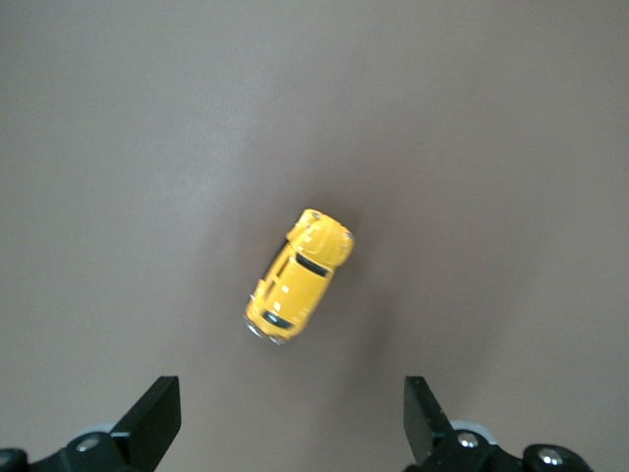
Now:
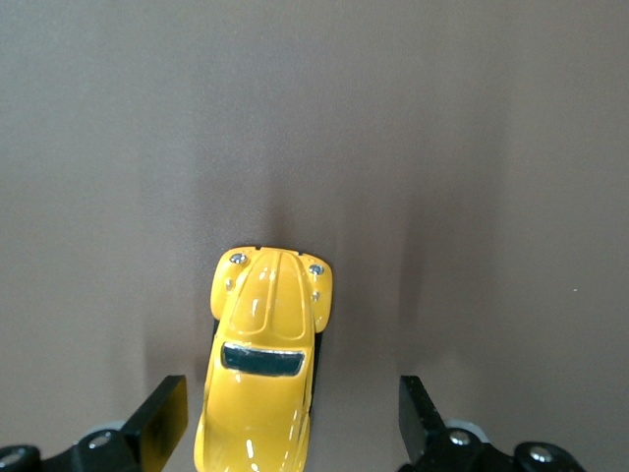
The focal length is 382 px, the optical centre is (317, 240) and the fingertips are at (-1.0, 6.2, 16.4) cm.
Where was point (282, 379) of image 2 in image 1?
[317, 276]
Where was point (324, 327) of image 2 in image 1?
[342, 264]
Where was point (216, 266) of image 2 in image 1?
[302, 213]
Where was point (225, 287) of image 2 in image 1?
[305, 226]
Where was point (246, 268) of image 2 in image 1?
[317, 222]
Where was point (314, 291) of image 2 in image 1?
[344, 245]
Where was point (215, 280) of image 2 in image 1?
[301, 221]
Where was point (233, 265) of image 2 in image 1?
[312, 218]
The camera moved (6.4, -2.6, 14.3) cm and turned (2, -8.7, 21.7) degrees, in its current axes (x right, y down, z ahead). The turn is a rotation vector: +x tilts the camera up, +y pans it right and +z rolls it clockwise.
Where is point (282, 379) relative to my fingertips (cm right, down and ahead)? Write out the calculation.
Same point in image 1: (317, 276)
Lens distortion: small
Without the rotation = (317, 276) rotated by (-2, 8.7, -21.7) degrees = (390, 276)
Parallax in x = 390 - 282 = 108 px
Pixels from centre = 390 - 317 = 73 px
Depth = (focal length * move right - pixels from centre * move ahead) / parallax = (382 * 6.4 - 73 * 14.3) / 108 = (2444.8 - 1043.9) / 108 = 1400.9 / 108 = 13.0 cm
Right of the camera = (x - centre x) * depth / focal length = (282 - 317) * 13.0 / 382 = -1.2 cm
Down from the camera = (y - centre y) * depth / focal length = (379 - 240) * 13.0 / 382 = 4.7 cm
From the fingertips = (right, down, depth) - fingertips = (-1.2, 4.7, 13.0) - (-1.0, 6.2, 16.4) = (-0.2, -1.5, -3.4) cm
Is that point where the fingertips would close? maybe
